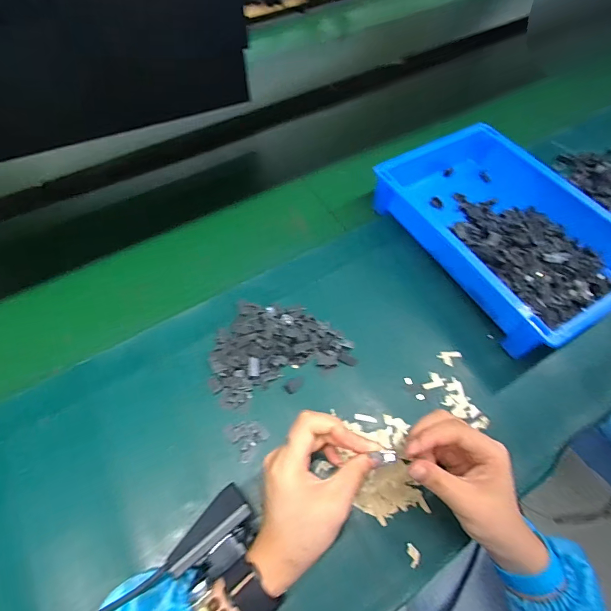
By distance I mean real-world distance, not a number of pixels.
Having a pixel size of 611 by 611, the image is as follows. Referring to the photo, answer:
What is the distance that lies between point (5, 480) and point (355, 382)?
0.363 m

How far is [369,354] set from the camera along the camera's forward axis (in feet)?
1.427

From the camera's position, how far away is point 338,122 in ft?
2.363

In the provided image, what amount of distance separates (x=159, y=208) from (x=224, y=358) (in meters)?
0.326

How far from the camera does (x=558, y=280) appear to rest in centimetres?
45.3

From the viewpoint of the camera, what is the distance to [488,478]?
0.310 meters

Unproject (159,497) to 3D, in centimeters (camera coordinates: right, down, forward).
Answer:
(-14.1, 18.5, 36.6)

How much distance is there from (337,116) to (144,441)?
654 millimetres

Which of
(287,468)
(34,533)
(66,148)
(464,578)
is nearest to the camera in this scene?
(287,468)

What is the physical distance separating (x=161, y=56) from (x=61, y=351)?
47.4 cm

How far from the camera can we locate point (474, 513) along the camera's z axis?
308 mm

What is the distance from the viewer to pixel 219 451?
0.383m

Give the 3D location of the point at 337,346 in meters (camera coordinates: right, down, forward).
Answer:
(0.037, 0.047, 0.430)

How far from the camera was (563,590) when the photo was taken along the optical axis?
1.044 feet

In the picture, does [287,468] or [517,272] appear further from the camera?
[517,272]

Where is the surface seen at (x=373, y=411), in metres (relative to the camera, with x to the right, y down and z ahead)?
(0.074, 0.115, 0.410)

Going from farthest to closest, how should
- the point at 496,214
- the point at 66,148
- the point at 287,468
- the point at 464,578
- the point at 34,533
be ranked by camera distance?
the point at 66,148 > the point at 496,214 > the point at 464,578 > the point at 34,533 > the point at 287,468

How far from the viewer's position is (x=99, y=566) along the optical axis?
13.38 inches

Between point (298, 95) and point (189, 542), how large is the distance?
2.365 ft

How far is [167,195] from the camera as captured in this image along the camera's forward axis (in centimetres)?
59.7

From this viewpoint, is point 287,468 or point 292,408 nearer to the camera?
point 287,468

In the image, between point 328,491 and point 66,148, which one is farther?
point 66,148

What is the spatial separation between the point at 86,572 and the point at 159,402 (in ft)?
0.495
